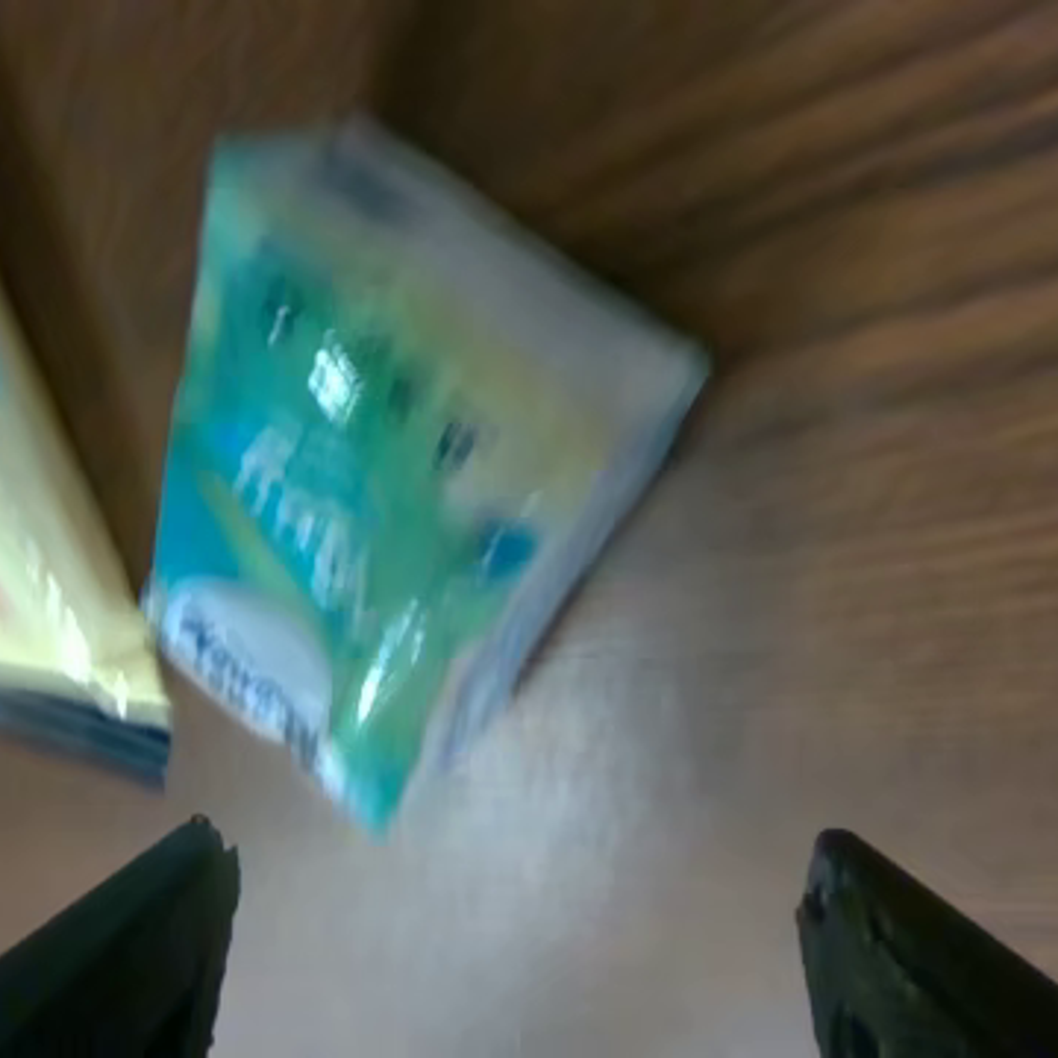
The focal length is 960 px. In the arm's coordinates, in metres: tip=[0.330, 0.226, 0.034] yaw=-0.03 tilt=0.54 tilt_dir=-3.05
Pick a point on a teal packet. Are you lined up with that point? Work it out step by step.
Teal packet: pixel (433, 401)
Going straight down, the gripper lands at: (673, 664)
Gap right in the image ≈ -0.015 m
Gap up in the image ≈ 0.044 m
Image right, in the arm's axes = (cos(yaw), sin(yaw)) = (cos(-0.03), sin(-0.03)) = (1.000, -0.030)
Image up, in the arm's axes = (-sin(yaw), cos(yaw)) = (0.030, 1.000)
Move = gap right * image right + gap up * image up = -0.015 * (1.000, -0.030) + 0.044 * (0.030, 1.000) = (-0.014, 0.044) m
New position = tip + move = (0.330, 0.226) + (-0.014, 0.044) = (0.316, 0.270) m
Distance to move = sqrt((-0.014)^2 + 0.044^2) = 0.046 m
Lined up (within 0.02 m)? 0.046 >= 0.02, so no
